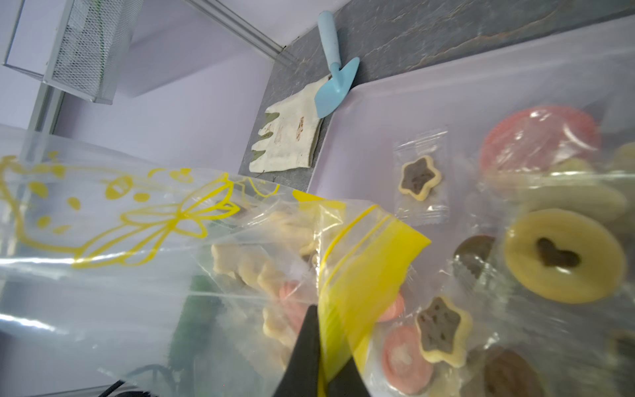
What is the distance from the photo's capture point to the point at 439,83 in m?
0.169

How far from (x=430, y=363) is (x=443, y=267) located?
1.89 inches

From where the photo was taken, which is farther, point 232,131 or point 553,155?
point 232,131

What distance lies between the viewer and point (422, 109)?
176 mm

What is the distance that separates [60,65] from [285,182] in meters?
0.421

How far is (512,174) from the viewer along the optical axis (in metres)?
0.116

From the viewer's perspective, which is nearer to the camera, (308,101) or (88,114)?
(308,101)

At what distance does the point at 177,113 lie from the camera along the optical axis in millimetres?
571

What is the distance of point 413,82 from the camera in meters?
0.187

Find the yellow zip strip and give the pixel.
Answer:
[363,261]

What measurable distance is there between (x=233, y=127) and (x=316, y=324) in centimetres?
64.1

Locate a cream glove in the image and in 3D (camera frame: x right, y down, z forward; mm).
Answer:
(288, 137), at (-50, -86, 371)

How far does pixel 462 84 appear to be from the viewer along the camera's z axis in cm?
15.3

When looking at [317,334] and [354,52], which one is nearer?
[317,334]

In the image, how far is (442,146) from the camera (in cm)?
15.4

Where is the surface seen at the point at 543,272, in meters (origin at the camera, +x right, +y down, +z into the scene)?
(0.088, 0.029, 0.087)

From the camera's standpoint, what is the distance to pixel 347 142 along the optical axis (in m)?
0.242

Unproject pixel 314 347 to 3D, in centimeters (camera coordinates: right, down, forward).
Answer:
(-0.1, 4.5, 7.0)

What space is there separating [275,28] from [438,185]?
0.571 meters
